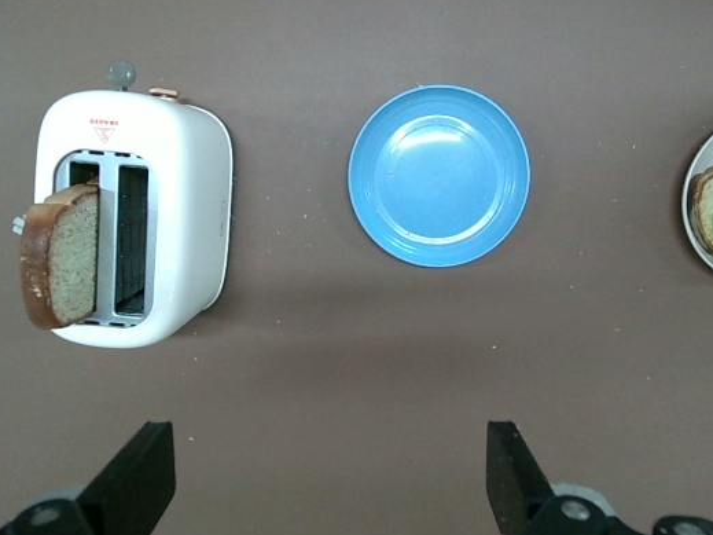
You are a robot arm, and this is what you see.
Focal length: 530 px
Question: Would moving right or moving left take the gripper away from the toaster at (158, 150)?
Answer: right

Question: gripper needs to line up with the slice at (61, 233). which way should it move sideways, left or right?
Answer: left

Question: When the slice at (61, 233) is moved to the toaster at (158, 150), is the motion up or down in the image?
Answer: up

